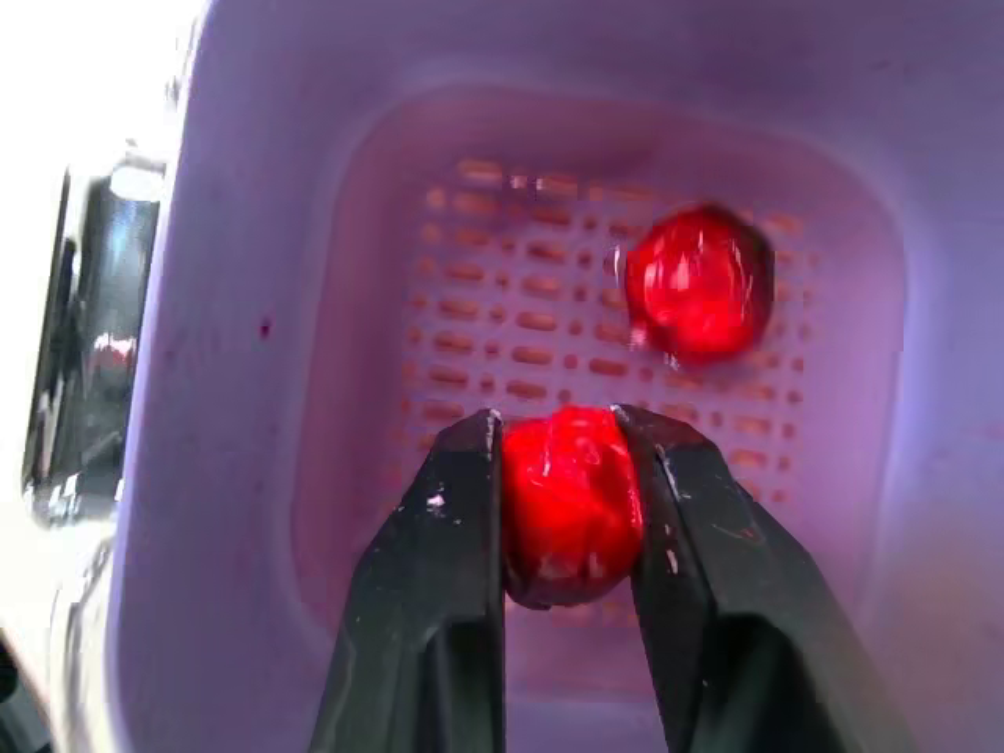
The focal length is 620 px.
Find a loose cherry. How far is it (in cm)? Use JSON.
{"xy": [697, 283], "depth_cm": 13.7}
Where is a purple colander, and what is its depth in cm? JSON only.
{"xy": [300, 472], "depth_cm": 13.6}
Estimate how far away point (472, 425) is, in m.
0.086
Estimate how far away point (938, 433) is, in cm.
12.9
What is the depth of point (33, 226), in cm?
13.9
